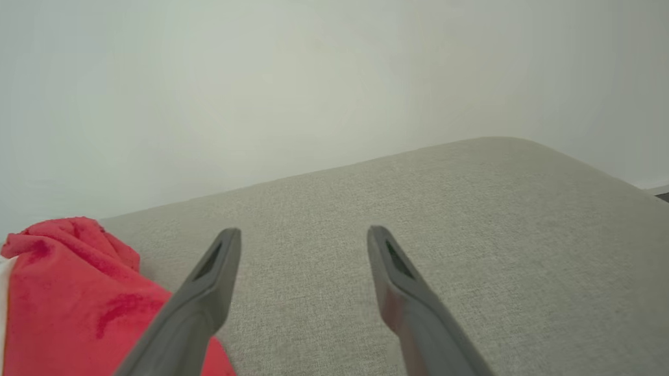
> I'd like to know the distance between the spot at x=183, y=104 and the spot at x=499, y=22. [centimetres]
about 54.9 cm
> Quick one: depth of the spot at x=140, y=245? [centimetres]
about 33.1 cm
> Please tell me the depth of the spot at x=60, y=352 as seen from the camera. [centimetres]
about 16.3 cm
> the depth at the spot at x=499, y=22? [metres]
about 0.573 m
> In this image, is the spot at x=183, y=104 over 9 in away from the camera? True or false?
true
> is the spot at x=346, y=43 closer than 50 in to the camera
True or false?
true
